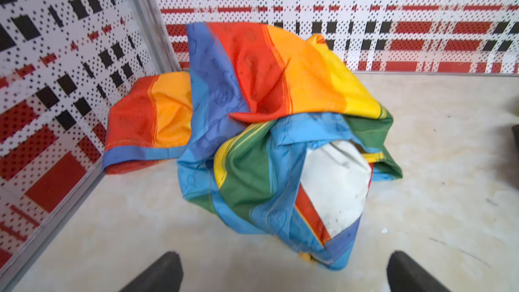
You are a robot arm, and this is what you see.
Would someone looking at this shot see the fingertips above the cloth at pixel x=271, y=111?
no
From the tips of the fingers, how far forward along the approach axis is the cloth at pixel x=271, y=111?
~0.123 m
